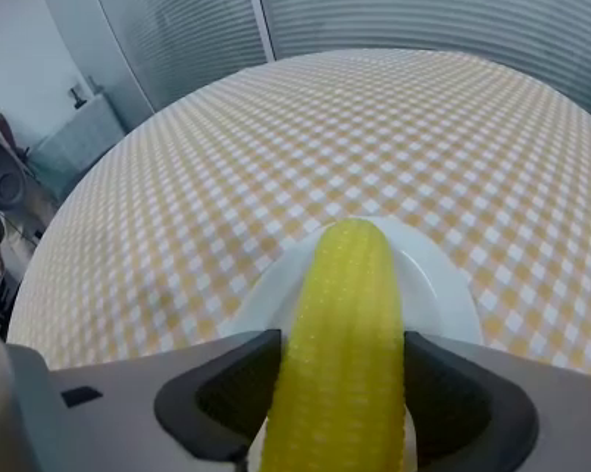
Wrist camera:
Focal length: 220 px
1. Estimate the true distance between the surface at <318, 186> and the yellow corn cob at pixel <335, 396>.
roughly 149 millimetres
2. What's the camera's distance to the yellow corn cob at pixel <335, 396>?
roughly 74 millimetres
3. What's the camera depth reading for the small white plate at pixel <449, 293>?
roughly 98 millimetres
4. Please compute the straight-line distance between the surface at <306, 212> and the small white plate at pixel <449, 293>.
roughly 112 millimetres
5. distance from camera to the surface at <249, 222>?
roughly 178 millimetres
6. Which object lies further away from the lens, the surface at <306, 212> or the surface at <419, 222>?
the surface at <306, 212>
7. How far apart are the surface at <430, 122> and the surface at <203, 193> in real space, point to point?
roughly 251 millimetres
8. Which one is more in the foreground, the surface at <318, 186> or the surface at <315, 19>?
the surface at <318, 186>
